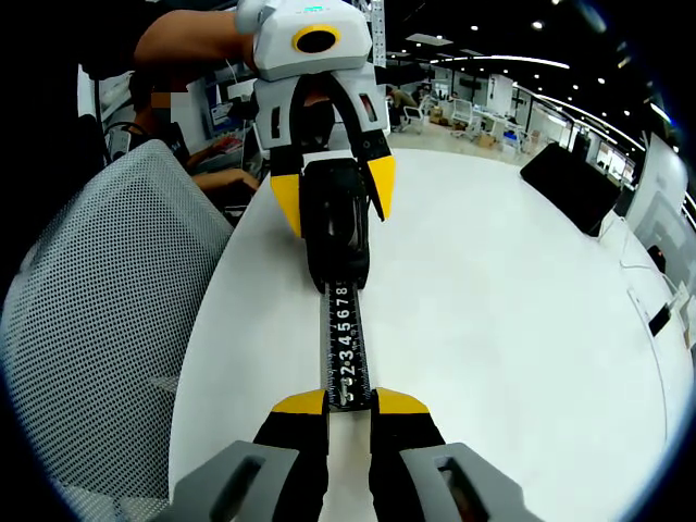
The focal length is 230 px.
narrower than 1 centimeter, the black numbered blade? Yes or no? No.
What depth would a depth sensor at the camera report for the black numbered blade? ~12.7 centimeters.
